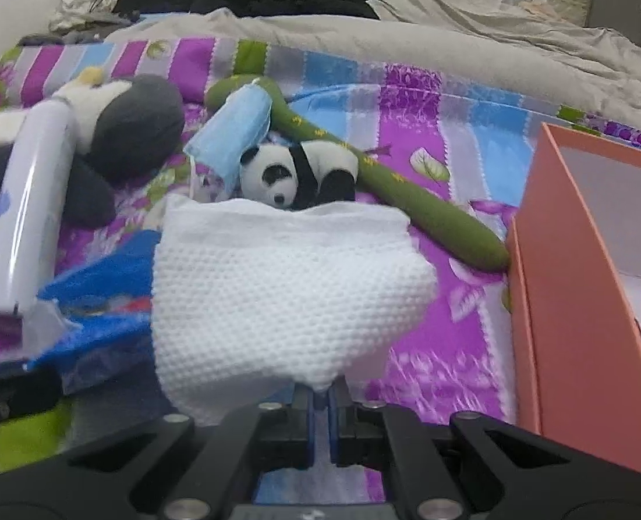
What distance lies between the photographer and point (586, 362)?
0.150m

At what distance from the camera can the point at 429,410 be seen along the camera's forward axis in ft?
0.719

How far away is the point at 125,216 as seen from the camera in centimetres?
36.9

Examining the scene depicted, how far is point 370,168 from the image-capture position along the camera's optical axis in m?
0.391

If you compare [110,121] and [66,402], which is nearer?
[66,402]

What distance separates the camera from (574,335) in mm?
169

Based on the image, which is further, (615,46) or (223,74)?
(615,46)

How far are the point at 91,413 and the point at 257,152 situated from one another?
23.7cm

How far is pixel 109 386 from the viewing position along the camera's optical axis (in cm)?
22.7

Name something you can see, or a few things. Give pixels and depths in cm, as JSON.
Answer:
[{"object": "open orange box", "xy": [594, 296], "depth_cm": 15.4}, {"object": "long green plush", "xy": [425, 209], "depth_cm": 35.1}, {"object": "white woven cloth", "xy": [279, 296], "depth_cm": 13.9}, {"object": "small panda plush", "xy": [297, 174], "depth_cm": 35.7}, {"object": "blue face mask", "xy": [233, 127], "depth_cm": 38.7}]

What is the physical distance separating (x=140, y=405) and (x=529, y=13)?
3.680ft

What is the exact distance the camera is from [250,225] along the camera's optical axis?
156mm

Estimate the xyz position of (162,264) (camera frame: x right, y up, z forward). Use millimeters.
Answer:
(-57, -1, 149)

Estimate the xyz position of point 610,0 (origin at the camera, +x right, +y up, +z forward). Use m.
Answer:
(1.296, 1.185, 1.347)

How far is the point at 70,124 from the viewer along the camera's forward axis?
324 mm

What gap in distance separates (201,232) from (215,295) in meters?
0.025

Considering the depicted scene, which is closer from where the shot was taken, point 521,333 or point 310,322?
point 310,322

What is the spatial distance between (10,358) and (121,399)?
0.099 meters
